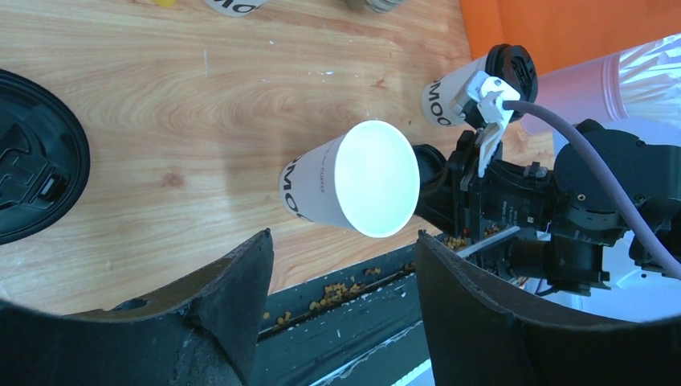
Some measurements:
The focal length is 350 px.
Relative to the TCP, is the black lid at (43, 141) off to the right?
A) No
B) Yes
A) No
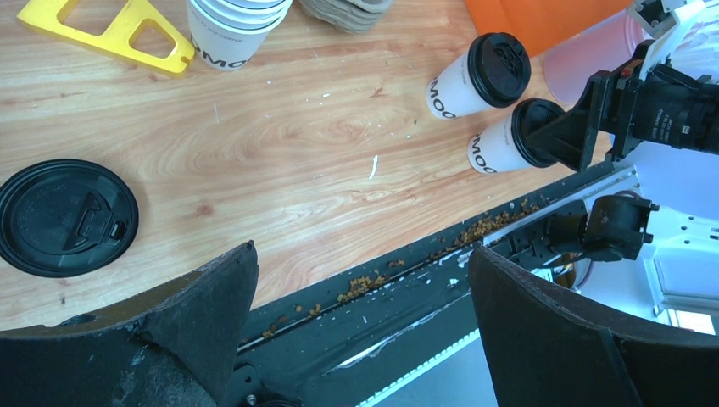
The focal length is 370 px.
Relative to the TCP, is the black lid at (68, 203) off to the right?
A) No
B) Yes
A) No
